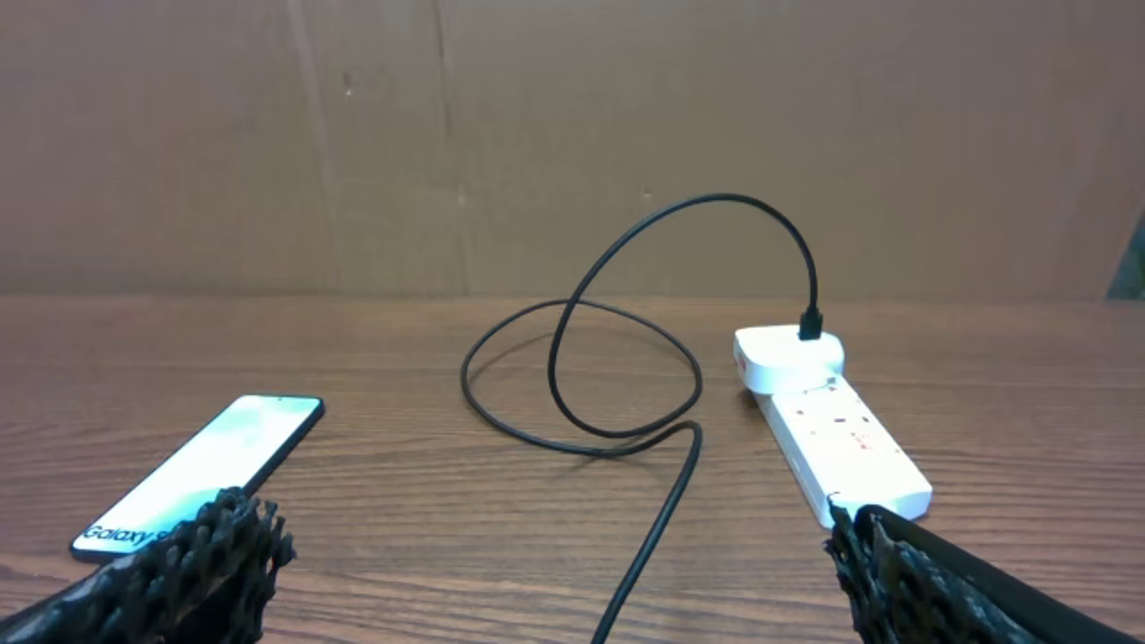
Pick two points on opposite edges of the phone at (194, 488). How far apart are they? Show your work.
Real size ≈ 15.0 cm
Edges: (116, 555), (299, 398)
Apparent size = √((299 − 116)² + (555 − 398)²) = 241 px
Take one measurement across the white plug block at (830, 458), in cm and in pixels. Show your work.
Real size ≈ 6.4 cm
Edges: (797, 476), (886, 430)
Apparent size = √((886 − 797)² + (476 − 430)²) = 100 px
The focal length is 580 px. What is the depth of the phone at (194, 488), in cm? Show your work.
Depth = focal length × real size ÷ apparent size = 580 × 15.0 ÷ 241 = 36.1 cm
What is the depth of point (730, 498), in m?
0.35
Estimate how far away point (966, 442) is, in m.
0.39
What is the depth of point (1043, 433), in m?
0.39
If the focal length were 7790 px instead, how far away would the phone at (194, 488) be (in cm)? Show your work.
Depth = focal length × real size ÷ apparent size = 7790 × 15.0 ÷ 241 = 484.9 cm
